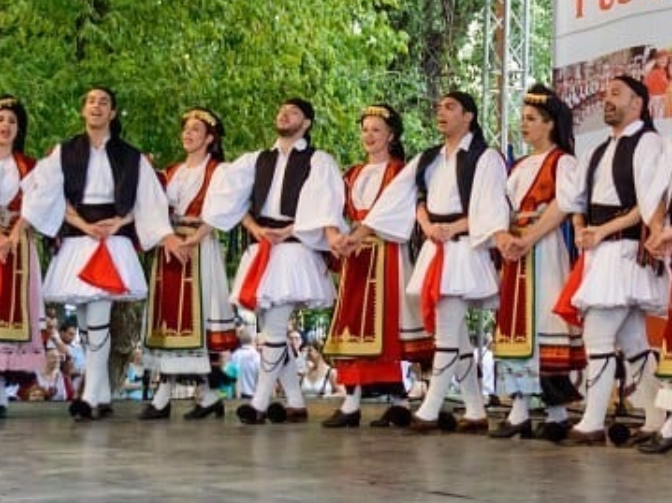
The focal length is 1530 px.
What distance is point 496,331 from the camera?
25.9 ft

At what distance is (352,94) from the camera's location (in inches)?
510

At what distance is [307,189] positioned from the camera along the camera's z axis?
27.6 ft

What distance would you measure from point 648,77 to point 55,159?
3393 mm

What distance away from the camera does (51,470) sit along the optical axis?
5.39 m

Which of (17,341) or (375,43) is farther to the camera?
(375,43)

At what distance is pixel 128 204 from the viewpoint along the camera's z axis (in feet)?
27.5

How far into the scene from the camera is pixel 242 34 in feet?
36.9

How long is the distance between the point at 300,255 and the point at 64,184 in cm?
132

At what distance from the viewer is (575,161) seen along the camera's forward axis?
7.62 metres

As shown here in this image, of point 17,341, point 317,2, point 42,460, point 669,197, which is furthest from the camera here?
point 317,2

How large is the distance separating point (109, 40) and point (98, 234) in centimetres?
299

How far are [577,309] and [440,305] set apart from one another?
918 millimetres

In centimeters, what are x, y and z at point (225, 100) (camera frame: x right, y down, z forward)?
(-80, -111, 1119)

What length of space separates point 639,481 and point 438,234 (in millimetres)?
2850

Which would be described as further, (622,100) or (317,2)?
(317,2)

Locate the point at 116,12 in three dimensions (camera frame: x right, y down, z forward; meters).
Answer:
(-1.55, -1.71, 10.93)

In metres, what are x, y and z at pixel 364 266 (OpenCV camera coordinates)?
(0.16, 0.08, 8.36)

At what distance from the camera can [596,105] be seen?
9.21 meters

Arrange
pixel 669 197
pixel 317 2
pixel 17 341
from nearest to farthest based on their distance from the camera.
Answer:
pixel 669 197 < pixel 17 341 < pixel 317 2

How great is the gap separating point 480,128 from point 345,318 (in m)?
1.27

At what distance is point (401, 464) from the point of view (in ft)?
19.0

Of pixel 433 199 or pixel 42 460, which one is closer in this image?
pixel 42 460
